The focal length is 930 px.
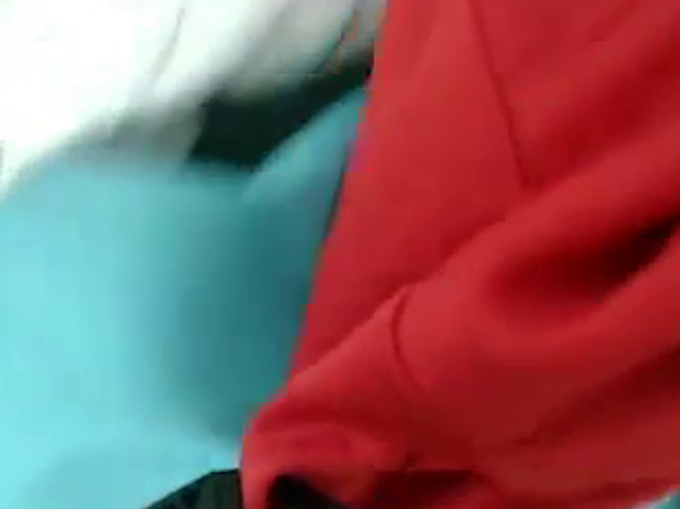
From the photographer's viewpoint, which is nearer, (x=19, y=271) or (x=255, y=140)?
(x=19, y=271)

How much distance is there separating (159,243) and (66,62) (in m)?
0.040

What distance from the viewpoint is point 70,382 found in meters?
0.144

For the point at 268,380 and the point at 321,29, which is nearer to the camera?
the point at 268,380

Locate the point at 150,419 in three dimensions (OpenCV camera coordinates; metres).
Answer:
(-0.030, 0.026, 0.143)

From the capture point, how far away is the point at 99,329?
144mm

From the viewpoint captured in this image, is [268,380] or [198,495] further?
[268,380]

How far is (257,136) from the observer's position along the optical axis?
0.200m

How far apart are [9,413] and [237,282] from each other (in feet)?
0.141

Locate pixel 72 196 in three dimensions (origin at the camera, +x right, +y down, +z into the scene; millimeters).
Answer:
(-43, -9, 150)

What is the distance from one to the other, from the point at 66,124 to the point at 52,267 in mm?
31

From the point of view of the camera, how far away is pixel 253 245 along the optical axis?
0.151 m

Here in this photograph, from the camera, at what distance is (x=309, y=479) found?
0.442 feet

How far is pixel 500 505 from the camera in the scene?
15.0cm

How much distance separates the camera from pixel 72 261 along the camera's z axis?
147 millimetres

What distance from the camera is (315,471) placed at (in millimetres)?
134

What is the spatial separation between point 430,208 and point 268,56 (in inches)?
1.95

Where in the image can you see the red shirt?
(637, 255)
